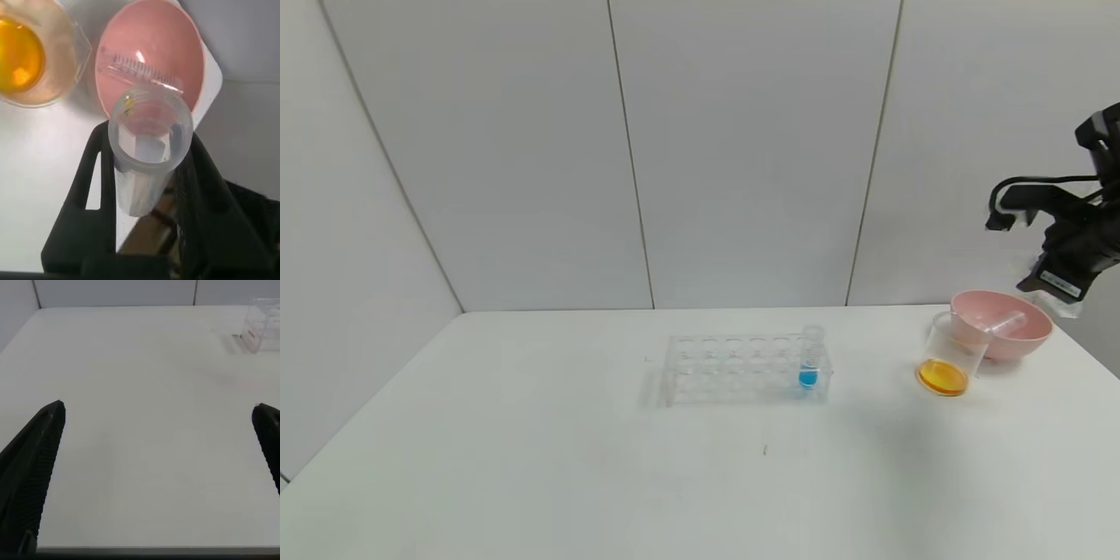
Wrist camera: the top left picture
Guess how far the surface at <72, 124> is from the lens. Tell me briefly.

About 0.309 metres from the camera.

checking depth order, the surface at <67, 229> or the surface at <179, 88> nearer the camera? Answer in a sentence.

The surface at <67, 229> is nearer the lens.

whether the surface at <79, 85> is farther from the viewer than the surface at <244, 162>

No.

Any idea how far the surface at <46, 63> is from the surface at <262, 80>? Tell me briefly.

Roughly 0.331 metres.

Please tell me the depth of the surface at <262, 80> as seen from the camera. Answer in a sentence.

The camera is 0.417 metres from the surface at <262, 80>.

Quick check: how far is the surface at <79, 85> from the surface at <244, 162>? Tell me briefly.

Estimated: 0.519 metres.

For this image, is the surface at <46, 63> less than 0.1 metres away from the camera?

No.

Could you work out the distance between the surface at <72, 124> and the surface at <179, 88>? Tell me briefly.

approx 0.146 metres

